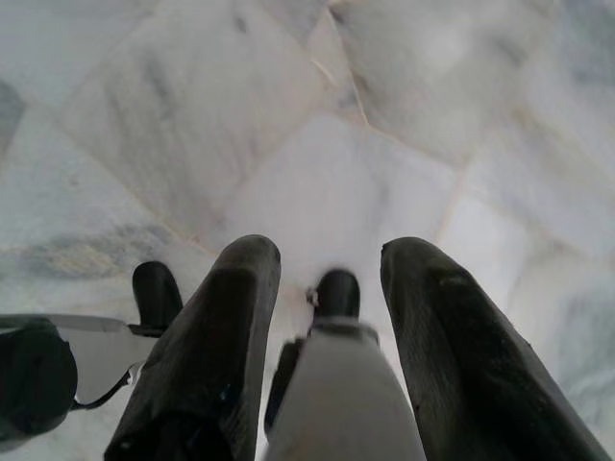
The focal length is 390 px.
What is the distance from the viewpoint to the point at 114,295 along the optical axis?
0.65m

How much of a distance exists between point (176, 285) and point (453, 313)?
62.8cm

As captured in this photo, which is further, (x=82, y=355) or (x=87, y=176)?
(x=87, y=176)

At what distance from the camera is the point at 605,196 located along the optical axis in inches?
23.80

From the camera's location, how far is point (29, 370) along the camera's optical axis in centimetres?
29.2

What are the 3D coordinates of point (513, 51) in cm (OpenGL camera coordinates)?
(33.1, 27.4, -61.0)

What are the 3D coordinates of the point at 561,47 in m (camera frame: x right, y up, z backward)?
(0.405, 0.278, -0.606)

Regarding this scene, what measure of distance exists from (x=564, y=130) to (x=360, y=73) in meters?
0.34

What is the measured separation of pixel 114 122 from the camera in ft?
2.11

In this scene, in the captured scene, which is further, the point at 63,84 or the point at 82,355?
the point at 63,84

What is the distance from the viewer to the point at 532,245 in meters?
0.61

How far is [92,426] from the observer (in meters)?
0.65

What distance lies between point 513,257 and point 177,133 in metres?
0.58

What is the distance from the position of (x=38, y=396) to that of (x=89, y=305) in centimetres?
38.9

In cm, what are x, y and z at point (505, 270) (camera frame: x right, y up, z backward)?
(32.0, -7.4, -61.2)

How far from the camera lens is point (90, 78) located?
0.65 metres

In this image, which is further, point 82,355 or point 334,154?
point 334,154

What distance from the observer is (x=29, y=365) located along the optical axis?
294mm

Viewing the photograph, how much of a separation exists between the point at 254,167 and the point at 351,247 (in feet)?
0.67

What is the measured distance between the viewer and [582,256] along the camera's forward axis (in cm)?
60.7

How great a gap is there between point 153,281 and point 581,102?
0.74 meters
